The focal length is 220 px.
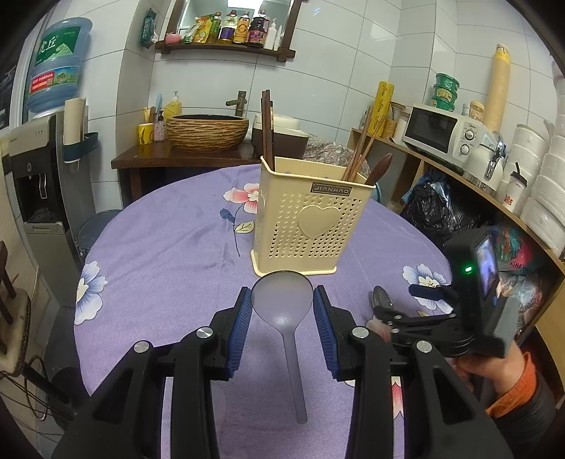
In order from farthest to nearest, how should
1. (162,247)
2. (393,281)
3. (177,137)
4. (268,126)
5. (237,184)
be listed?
(177,137) > (237,184) > (393,281) > (162,247) > (268,126)

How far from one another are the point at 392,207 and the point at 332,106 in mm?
727

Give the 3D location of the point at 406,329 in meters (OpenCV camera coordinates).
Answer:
(0.122, 0.092, 0.176)

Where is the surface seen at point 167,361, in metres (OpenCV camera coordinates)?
(-0.044, 0.047, 0.064)

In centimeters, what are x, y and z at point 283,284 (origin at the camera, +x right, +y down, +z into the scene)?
(0.0, 2.7, 12.1)

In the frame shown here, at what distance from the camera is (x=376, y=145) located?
51.62 inches

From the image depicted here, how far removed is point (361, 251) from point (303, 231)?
18.8cm

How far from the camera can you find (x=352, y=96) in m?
1.147

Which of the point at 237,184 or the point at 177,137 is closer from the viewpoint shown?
the point at 237,184

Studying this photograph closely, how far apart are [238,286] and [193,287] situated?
61 millimetres

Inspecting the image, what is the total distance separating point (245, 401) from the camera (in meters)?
0.161

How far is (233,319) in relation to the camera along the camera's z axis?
9.1 centimetres

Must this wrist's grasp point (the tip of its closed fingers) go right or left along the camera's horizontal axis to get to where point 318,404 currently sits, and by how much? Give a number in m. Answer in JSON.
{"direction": "right", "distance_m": 0.036}

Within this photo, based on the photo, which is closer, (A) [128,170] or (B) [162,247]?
(B) [162,247]

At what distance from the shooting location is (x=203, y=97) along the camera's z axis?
967 mm

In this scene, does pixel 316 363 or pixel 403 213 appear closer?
pixel 316 363

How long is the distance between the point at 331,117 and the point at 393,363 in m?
1.434

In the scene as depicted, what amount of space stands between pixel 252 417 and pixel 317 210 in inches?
9.37

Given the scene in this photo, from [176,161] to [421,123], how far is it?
116.8cm

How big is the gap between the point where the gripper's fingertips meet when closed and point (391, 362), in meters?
0.079

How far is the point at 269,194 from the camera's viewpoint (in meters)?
0.234

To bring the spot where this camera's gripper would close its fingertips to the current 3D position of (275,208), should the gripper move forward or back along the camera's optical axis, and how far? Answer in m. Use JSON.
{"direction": "forward", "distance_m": 0.114}

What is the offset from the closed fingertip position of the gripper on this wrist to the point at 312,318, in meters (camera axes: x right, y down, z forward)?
(0.037, 0.069, 0.133)

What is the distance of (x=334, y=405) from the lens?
0.555 ft

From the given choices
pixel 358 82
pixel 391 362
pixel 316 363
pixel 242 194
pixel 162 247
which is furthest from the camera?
pixel 358 82

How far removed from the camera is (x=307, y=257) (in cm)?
30.8

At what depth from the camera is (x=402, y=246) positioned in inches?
17.98
